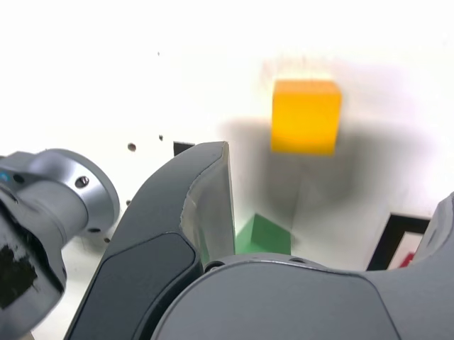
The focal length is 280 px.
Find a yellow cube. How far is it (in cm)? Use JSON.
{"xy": [306, 105], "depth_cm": 16.5}
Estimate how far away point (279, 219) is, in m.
0.260
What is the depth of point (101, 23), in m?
0.206
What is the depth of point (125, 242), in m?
0.074
